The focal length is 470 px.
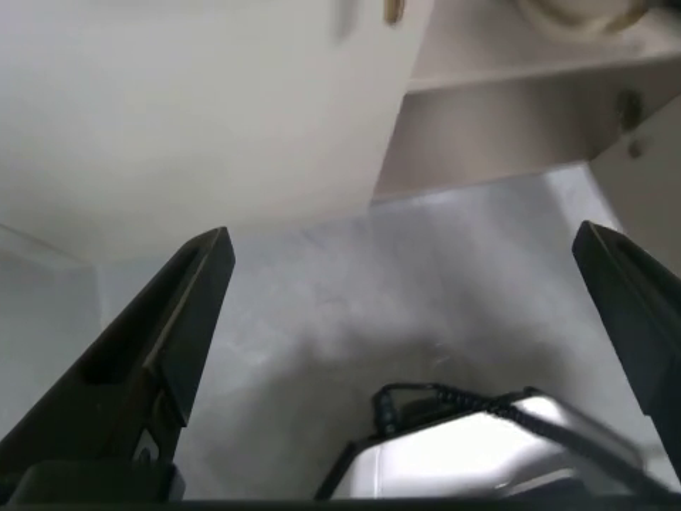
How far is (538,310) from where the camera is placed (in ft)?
2.456

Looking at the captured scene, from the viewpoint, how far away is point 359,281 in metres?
0.745

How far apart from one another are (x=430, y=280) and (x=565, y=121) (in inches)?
12.77

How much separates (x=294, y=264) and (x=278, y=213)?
0.161 metres

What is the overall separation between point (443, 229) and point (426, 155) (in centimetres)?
15.1

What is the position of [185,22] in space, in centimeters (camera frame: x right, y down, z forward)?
(-8.1, -12.2, 24.8)

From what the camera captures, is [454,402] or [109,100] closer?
[109,100]

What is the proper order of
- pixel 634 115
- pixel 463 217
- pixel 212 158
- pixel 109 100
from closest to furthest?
pixel 109 100 → pixel 212 158 → pixel 634 115 → pixel 463 217

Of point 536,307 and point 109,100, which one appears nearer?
point 109,100

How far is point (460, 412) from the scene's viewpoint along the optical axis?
1.597 ft

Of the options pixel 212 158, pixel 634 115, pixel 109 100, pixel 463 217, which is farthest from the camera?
pixel 463 217

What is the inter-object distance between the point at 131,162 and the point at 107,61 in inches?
5.26

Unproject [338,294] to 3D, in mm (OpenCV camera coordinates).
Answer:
(-2, 62, 740)

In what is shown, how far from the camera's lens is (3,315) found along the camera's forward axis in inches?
19.61

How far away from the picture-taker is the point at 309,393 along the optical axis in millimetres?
708

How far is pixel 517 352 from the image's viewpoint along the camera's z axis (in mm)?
733

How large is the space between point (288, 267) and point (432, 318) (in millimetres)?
244

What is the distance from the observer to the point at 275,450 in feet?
2.259

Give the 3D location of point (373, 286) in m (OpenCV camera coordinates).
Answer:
(0.055, 0.049, 0.745)

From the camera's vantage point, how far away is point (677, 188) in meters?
0.548

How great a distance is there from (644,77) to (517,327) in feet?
1.315

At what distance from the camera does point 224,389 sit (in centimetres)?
70.0

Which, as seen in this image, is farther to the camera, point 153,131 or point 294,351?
point 294,351
